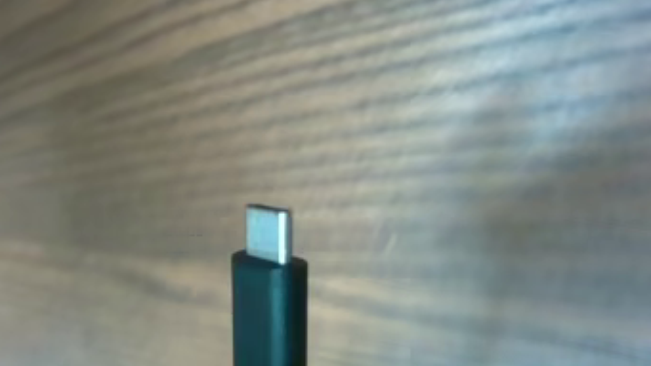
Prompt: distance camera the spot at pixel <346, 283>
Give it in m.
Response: 0.204 metres.

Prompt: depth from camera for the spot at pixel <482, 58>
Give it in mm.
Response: 175 millimetres.

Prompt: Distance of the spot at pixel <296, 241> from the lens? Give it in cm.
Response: 21.0 centimetres.

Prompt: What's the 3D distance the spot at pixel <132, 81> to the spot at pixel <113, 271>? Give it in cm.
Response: 8.0 centimetres.

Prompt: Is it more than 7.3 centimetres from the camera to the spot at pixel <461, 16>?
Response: Yes.

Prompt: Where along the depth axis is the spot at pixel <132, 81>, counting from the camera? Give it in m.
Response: 0.231 metres.

